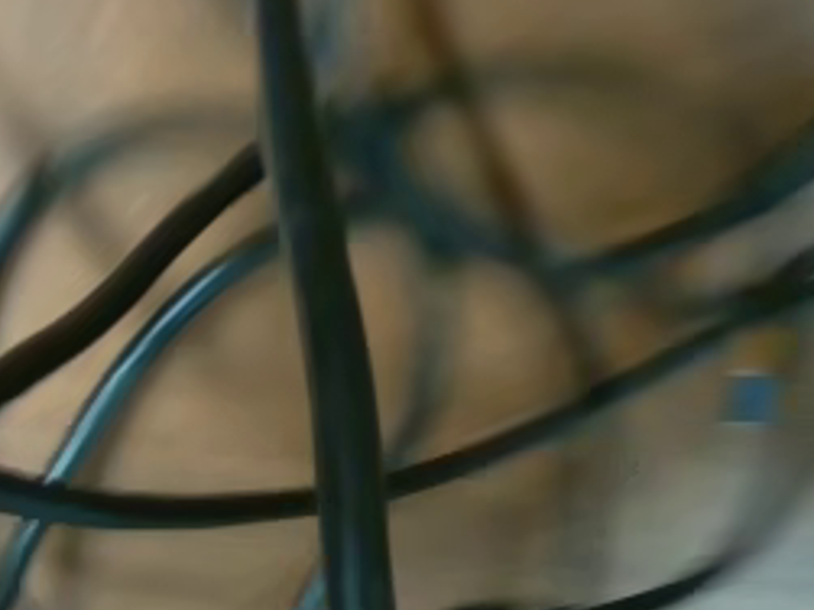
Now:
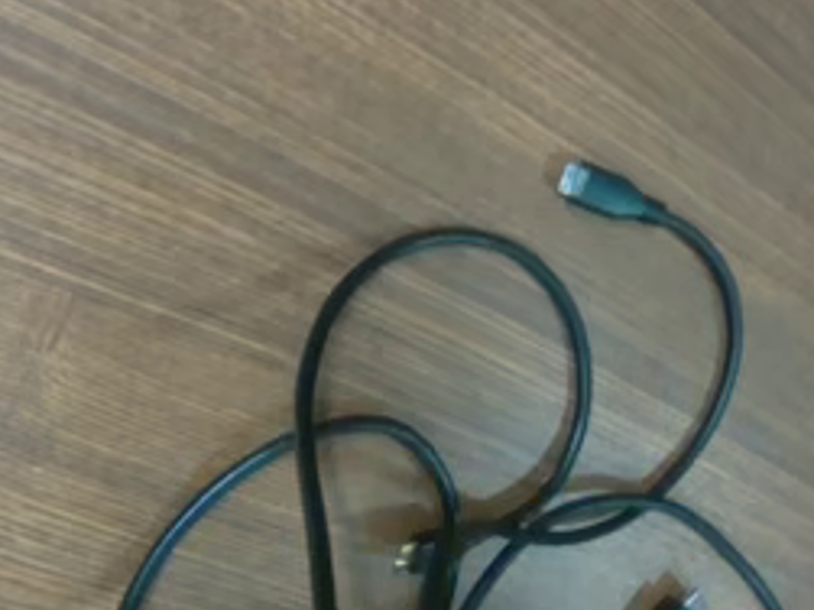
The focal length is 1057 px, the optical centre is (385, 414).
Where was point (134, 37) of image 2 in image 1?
out of view
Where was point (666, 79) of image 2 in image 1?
out of view
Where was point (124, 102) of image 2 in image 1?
out of view
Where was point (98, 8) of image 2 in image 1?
out of view
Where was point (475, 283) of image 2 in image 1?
out of view
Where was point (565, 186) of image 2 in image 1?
out of view
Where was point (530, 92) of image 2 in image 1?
out of view
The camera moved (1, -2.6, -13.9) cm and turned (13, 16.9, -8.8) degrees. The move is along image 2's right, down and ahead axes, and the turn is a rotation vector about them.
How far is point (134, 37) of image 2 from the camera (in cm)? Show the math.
Match in image 1: out of view, so can't triangulate
Depth ≈ 30.1 cm
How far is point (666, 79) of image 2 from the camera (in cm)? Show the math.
Match in image 1: out of view, so can't triangulate
Depth ≈ 38.3 cm
